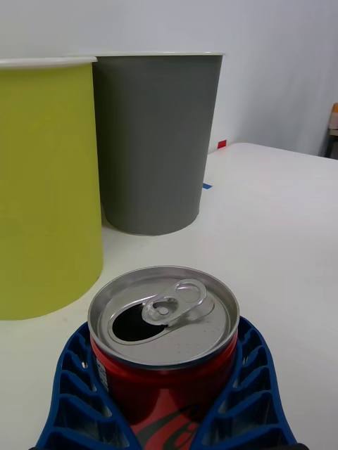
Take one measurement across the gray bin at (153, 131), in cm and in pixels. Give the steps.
Physical size ~ 23.0 cm
Opposite edges: (157, 55), (159, 234)
Size in the image = sqrt((159 - 157)**2 + (234 - 55)**2) = 179 px
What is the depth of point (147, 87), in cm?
29.3
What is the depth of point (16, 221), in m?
0.22
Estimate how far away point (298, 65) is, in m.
0.92
